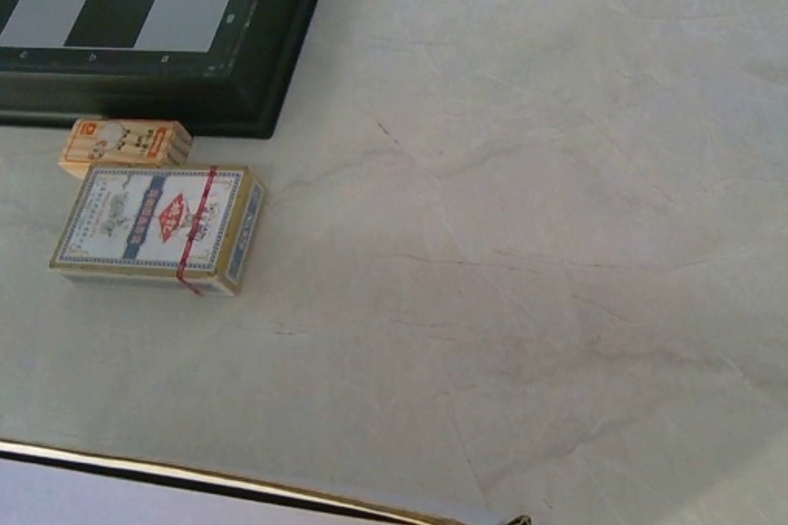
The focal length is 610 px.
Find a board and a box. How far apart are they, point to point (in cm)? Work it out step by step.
Board: pixel (191, 42), depth ≈ 28.8 cm
Box: pixel (146, 225), depth ≈ 28.0 cm
Gap across the image ≈ 9.0 cm
Depth gap = 28.8 - 28.0 = 0.8 cm
Straight-line distance = √(gap across the image² + depth gap²) = √(9.0² + 0.8²) = 9.0 cm
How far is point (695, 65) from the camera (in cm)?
29.5
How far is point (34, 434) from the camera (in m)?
0.269
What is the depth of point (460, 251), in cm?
27.5
